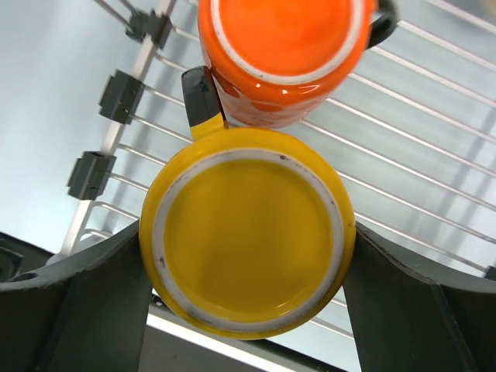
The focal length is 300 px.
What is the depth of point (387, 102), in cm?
26.3
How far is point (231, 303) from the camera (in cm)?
11.4
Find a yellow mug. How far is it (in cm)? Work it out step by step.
Location: (246, 225)
Endpoints: (216, 334), (277, 131)
Size in pixels = √((277 − 216)² + (334 − 131)²) = 212 px
Actual size ≈ 7.9 cm
Distance = focal length × actual size / size in pixels = 300 × 7.9 / 212 = 11.2 cm
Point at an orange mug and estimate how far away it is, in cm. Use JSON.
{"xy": [277, 54], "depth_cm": 14.0}
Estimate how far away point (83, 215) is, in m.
0.21
